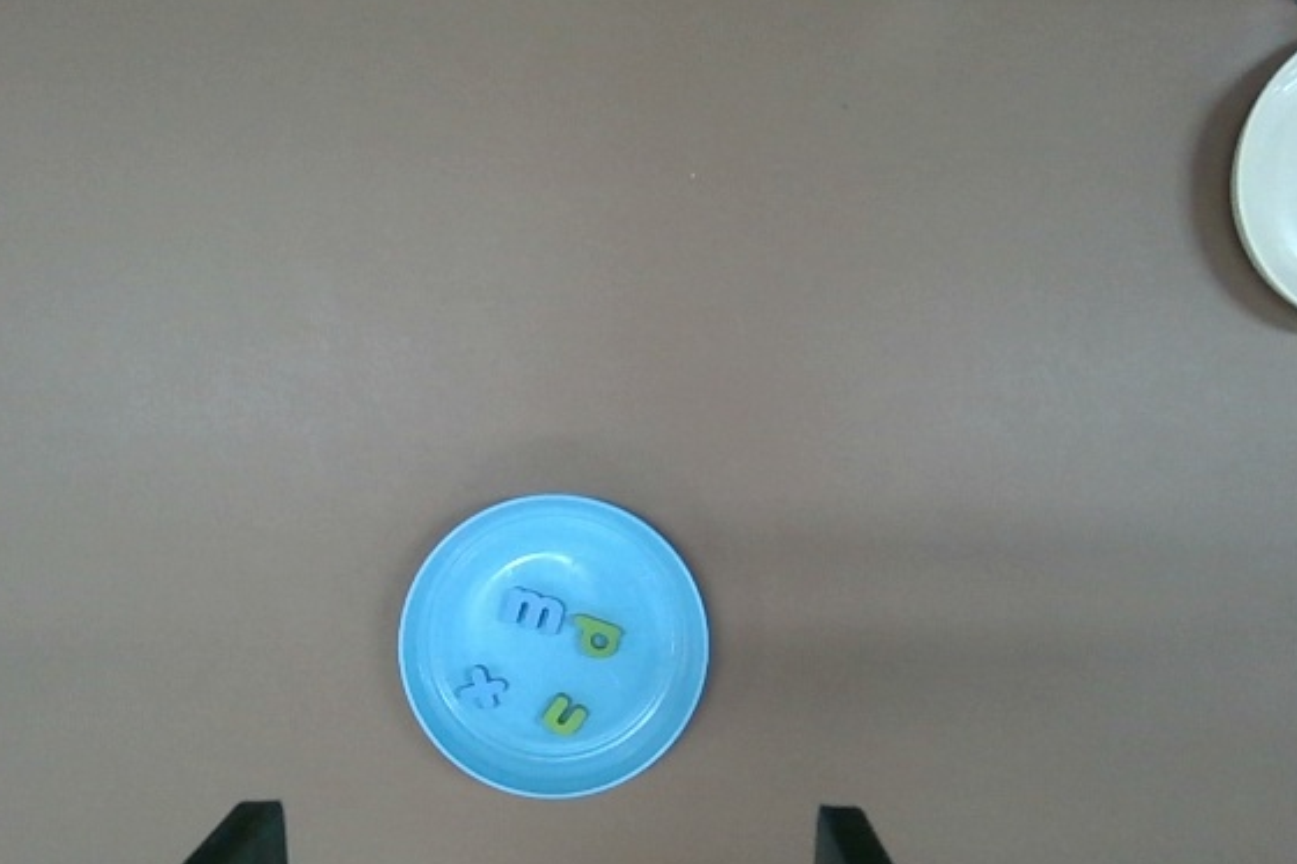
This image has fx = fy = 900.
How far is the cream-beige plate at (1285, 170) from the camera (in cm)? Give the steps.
Physical size ≈ 15.2 cm
Edge pixels: (1285, 61), (1285, 299)
Size in the image = 299 − 61 = 238 px
Depth = focal length × physical size / size in the image = 900 × 15.2 / 238 = 57.5 cm
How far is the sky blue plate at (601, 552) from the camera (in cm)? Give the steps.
Physical size ≈ 20.1 cm
Edge pixels: (399, 646), (709, 646)
Size in the image = 709 − 399 = 310 px
Depth = focal length × physical size / size in the image = 900 × 20.1 / 310 = 58.4 cm
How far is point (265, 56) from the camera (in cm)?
57.2
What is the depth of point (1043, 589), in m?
0.618
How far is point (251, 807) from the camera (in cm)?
14.3
